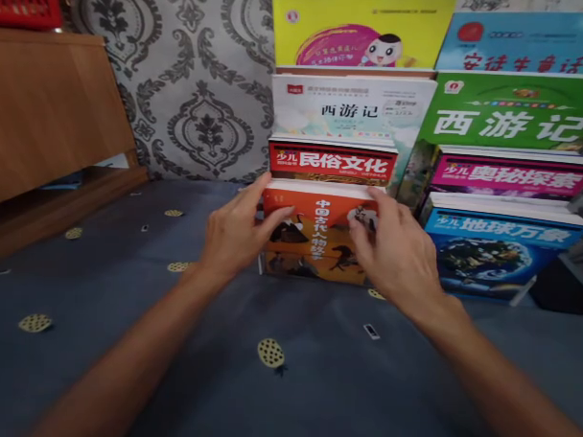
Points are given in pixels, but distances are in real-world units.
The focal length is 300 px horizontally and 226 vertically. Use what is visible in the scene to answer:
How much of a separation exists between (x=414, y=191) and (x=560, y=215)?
0.498 feet

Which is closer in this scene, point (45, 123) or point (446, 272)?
point (446, 272)

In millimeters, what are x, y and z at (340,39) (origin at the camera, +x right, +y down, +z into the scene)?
(53, -257, 287)

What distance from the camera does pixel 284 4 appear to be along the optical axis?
267mm

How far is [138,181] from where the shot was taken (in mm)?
767

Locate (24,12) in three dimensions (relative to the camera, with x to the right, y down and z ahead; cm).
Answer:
(-39.4, -40.0, 38.4)

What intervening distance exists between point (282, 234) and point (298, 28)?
0.330 m

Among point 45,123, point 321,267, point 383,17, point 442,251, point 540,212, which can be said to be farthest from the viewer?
point 45,123

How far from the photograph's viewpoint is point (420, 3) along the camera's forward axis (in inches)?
9.57

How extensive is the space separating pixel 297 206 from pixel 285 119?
14.2cm

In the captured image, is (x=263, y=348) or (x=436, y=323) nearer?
(x=436, y=323)

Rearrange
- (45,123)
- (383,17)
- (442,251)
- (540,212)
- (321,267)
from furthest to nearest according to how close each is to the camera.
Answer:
(45,123), (321,267), (442,251), (540,212), (383,17)

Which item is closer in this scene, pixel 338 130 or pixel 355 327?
pixel 338 130

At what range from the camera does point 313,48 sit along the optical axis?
0.301m

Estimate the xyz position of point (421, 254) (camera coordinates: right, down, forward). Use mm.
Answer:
(120, 42, 293)

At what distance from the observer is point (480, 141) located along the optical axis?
325mm

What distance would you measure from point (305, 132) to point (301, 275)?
0.286 metres

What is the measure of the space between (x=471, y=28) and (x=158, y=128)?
0.692 meters

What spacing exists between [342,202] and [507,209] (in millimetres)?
175

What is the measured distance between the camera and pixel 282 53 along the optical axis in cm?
31.1

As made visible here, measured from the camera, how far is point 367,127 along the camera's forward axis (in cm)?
32.7

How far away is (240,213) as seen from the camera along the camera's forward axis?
0.329 m

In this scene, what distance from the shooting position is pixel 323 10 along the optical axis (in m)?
0.266
